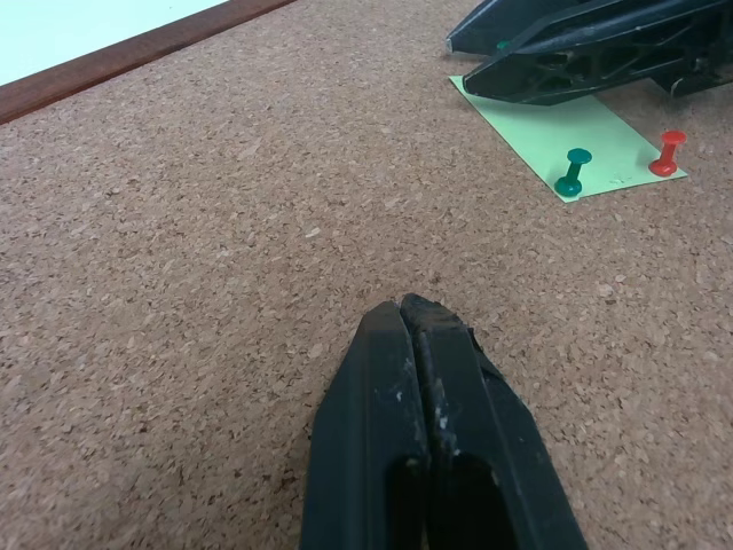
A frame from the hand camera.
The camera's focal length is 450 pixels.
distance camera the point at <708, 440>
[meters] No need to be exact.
About 0.09 metres
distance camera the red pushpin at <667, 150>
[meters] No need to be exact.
About 0.14 metres
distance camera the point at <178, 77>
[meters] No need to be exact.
About 0.17 metres
